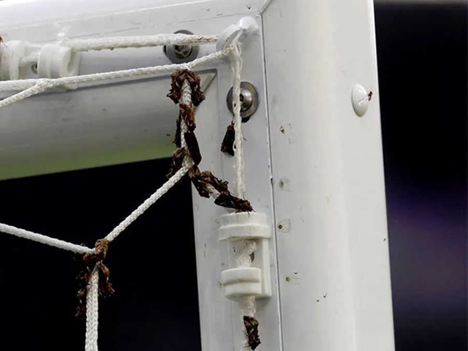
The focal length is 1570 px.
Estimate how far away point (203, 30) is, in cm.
92.1
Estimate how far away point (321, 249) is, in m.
0.851
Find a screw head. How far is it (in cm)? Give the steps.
Position in the image: (245, 100)
Edges: (243, 121), (245, 82)
Apparent span = √((245 - 243)² + (121 - 82)²) = 39 px
Real span ≈ 2.2 cm
Depth = focal length × real span / apparent span = 1570 × 2.2 / 39 = 88.6 cm
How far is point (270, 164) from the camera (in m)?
0.873
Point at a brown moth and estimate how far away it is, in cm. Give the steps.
Position in the image: (233, 202)
Edges: (215, 198), (253, 209)
Apparent span = √((253 - 215)² + (209 - 198)²) = 40 px
Real span ≈ 2.2 cm
Depth = focal length × real span / apparent span = 1570 × 2.2 / 40 = 86.4 cm
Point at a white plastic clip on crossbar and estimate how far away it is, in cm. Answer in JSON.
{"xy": [35, 62], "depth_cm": 95.1}
